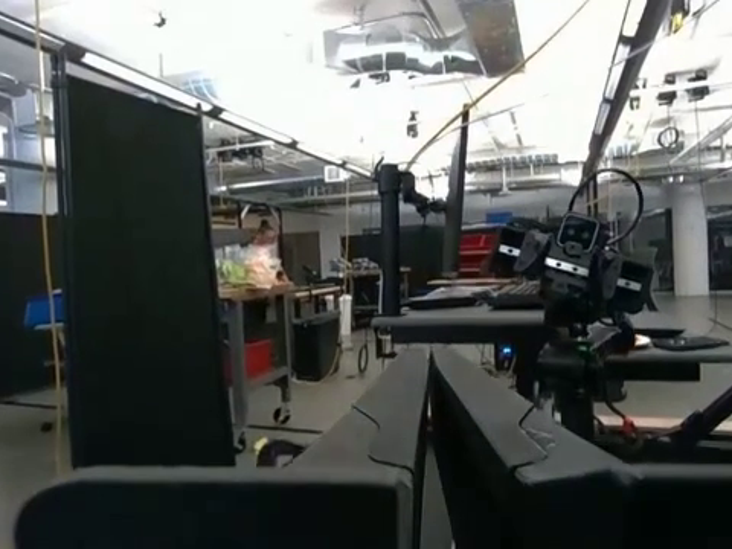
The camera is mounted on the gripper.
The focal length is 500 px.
am i right that the point at (351, 360) is further from camera than the point at (267, 272) yes
Report the depth value at the point at (203, 273). Answer in a sentence. Looking through the camera, the point at (203, 273) is about 1.87m away.
What's the camera depth reading for the point at (25, 455)? Answer in a sentence. The point at (25, 455) is at a depth of 3.14m.
quick check: the point at (84, 22) or the point at (156, 348) closer to cam? Answer in a sentence. Of the point at (156, 348) and the point at (84, 22), the one nearer the lens is the point at (156, 348).
depth of the point at (511, 130)
Answer in a sentence. The distance from the camera to the point at (511, 130) comes out to 4.63m.
Estimate, in the real 3D scene, the distance from the point at (203, 273) to the point at (25, 455). Answer in a sentence. The real-world distance between the point at (203, 273) and the point at (25, 455) is approximately 2.29m.
